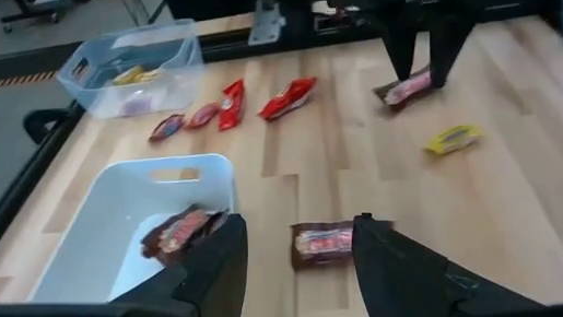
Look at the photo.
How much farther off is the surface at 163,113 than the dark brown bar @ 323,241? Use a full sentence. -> Subtracting the depth of the dark brown bar @ 323,241 from that of the surface at 163,113 gives 22.7 centimetres.
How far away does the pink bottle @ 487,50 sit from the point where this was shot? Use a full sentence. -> I can't tell, because I don't see any pink bottle.
